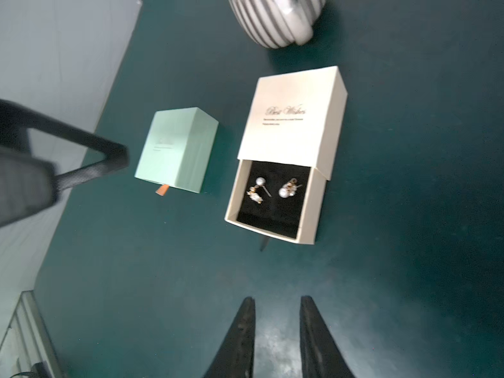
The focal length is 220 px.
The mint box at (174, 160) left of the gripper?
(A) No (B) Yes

B

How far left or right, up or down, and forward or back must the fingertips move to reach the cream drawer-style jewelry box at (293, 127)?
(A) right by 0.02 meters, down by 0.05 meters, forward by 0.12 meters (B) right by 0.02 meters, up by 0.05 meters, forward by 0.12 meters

B

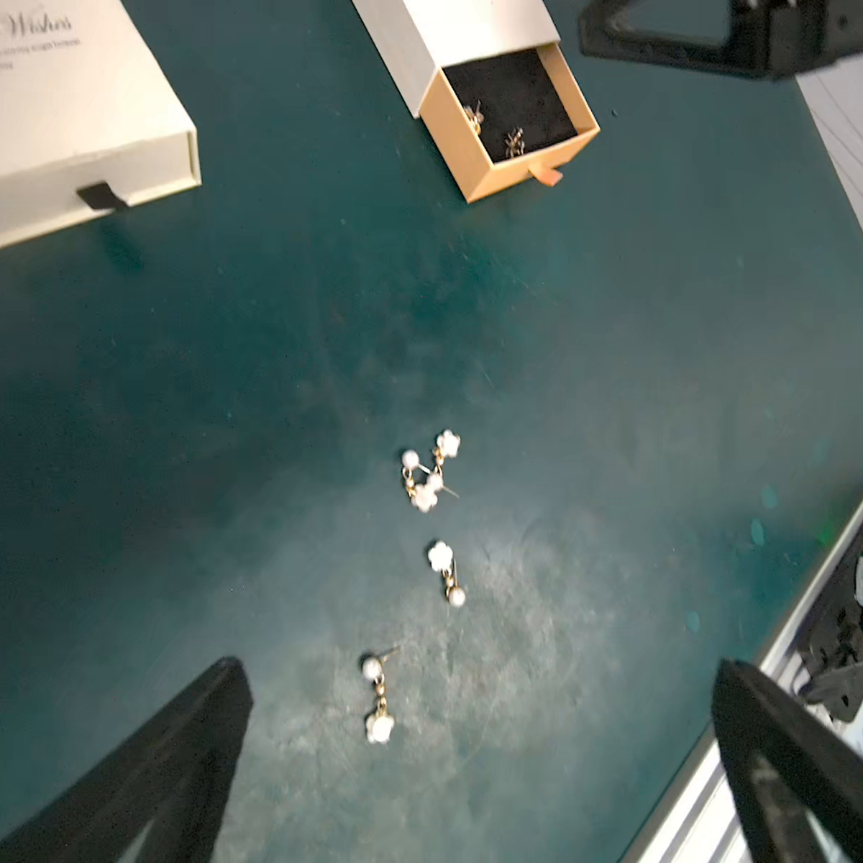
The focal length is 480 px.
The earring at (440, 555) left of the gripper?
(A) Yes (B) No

A

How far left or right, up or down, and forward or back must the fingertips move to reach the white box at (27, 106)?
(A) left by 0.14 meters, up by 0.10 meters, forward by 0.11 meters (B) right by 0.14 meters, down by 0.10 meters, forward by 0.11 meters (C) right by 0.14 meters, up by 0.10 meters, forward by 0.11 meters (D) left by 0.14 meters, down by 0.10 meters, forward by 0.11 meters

A

